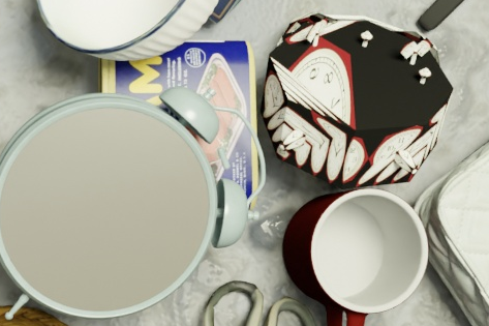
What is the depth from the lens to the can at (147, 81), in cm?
59.4
